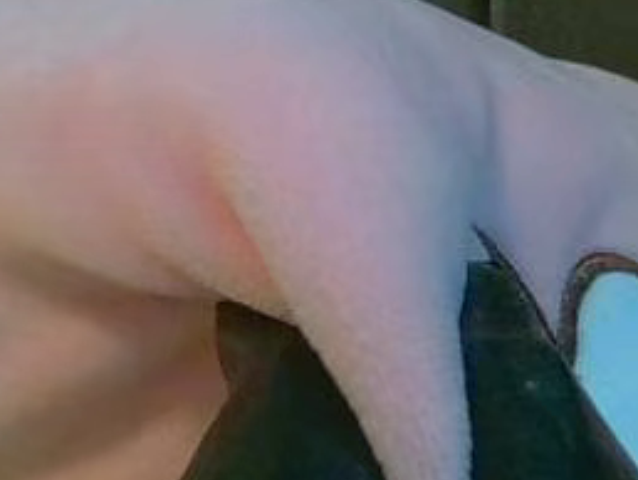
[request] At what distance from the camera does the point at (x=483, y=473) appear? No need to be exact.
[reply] 6 centimeters
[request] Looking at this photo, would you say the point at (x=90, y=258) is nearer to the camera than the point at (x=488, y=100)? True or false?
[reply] true
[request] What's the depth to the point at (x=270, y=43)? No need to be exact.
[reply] 9 centimeters
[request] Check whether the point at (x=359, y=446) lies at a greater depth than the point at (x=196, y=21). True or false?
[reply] false
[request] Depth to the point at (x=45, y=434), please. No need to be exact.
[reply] 11 centimeters
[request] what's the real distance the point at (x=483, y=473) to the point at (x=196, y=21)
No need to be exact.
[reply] 5 centimeters
